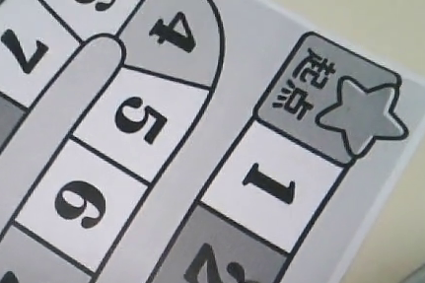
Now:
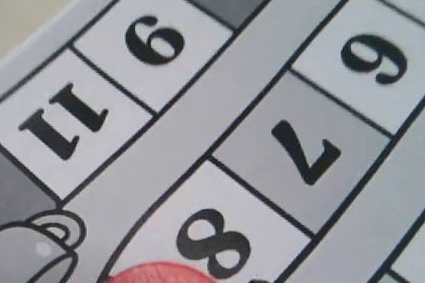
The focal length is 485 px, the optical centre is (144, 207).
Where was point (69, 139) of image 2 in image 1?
out of view
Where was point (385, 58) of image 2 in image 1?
[90, 203]
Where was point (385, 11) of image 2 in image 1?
[91, 157]
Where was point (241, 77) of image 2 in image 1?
out of view
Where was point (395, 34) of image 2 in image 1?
[99, 178]
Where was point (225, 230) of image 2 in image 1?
out of view
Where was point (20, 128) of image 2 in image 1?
out of view
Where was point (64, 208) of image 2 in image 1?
out of view
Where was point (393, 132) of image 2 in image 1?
[95, 270]
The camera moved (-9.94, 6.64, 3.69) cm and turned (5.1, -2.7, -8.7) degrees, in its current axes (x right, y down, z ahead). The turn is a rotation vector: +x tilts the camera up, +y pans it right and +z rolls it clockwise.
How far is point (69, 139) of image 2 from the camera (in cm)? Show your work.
Same point in image 1: out of view, so can't triangulate
Estimated depth ≈ 16.9 cm
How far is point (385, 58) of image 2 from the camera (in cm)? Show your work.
Same point in image 1: (90, 203)
Lens distortion: small
With the camera's turn undone = (90, 203) rotated by (-5.1, 2.7, 8.7) degrees = (111, 240)
Shift in x = 111 - 385 = -274 px
Pixels from centre = 111 - 144 = -33 px
Depth = (focal length × move right - pixels from centre × move ahead) / shift = (485 × (-9.94) - (-33) × 3.69) / (-274) = (-4820.9 - (-121.77)) / (-274) = -4699.13 / (-274) = 17.2 cm
